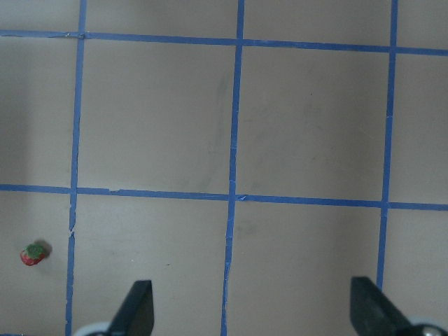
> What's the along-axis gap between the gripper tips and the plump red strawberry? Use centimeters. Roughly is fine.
About 30 cm, forward only.
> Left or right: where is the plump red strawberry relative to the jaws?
Pretty sure it's left.
